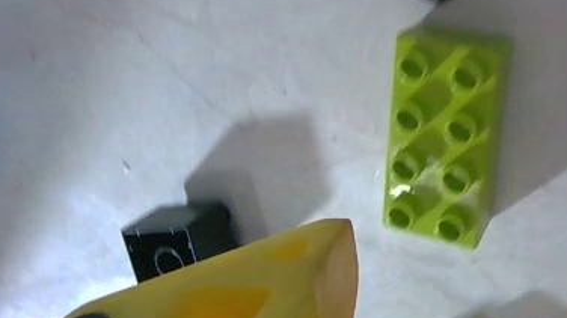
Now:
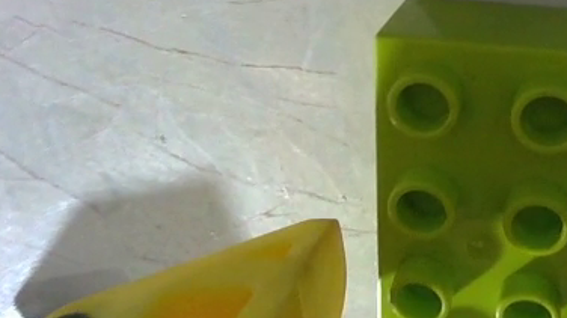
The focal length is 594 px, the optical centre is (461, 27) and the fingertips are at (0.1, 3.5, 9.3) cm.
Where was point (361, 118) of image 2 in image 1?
[387, 85]
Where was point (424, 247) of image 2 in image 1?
[407, 143]
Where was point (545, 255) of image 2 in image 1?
[464, 151]
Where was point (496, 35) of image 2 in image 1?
[449, 39]
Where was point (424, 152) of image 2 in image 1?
[409, 93]
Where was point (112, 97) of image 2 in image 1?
[262, 65]
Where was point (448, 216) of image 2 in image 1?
[417, 124]
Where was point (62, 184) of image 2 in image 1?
[225, 113]
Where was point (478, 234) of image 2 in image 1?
[432, 138]
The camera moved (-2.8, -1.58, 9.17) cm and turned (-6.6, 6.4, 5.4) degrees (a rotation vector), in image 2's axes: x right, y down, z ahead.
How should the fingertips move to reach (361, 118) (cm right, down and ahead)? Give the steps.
Same point in image 1: (387, 85)
Lens distortion: small
With the camera's turn undone = (387, 85) rotated by (6.6, -6.4, -5.4) degrees = (322, 27)
Disparity in y = 27 − 118 = -91 px
Pixels from centre = 27 − 27 = 0 px
Depth = (focal length × move down − pixels from centre × move ahead) ÷ disparity = (594 × (-1.58) − 0 × 9.17) ÷ (-91) = (-938.52 − 0) ÷ (-91) = -938.52 ÷ (-91) = 10.3 cm
Right of the camera = (x − centre x) × depth ÷ focal length = (361 − 461) × 10.3 ÷ 594 = -1.7 cm
Down from the camera = (y − centre y) × depth ÷ focal length = (118 − 27) × 10.3 ÷ 594 = 1.6 cm
Offset = (right, down, depth) − fingertips = (-1.7, 1.6, 10.3) − (0.1, 3.5, 9.3) = (-1.8, -1.9, 1.0) cm
Would the fingertips close on that exact spot? no
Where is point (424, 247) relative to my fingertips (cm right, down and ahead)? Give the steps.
Same point in image 1: (407, 143)
Lens distortion: small
With the camera's turn undone = (407, 143) rotated by (6.6, -6.4, -5.4) degrees = (349, 82)
Disparity in y = 82 − 247 = -165 px
Pixels from centre = 82 − 27 = 55 px
Depth = (focal length × move down − pixels from centre × move ahead) ÷ disparity = (594 × (-1.58) − 55 × 9.17) ÷ (-165) = (-938.52 − 504.35) ÷ (-165) = -1442.87 ÷ (-165) = 8.7 cm
Right of the camera = (x − centre x) × depth ÷ focal length = (424 − 461) × 8.7 ÷ 594 = -0.5 cm
Down from the camera = (y − centre y) × depth ÷ focal length = (247 − 27) × 8.7 ÷ 594 = 3.2 cm
Offset = (right, down, depth) − fingertips = (-0.5, 3.2, 8.7) − (0.1, 3.5, 9.3) = (-0.6, -0.3, -0.6) cm
Would the fingertips close on that exact spot? yes
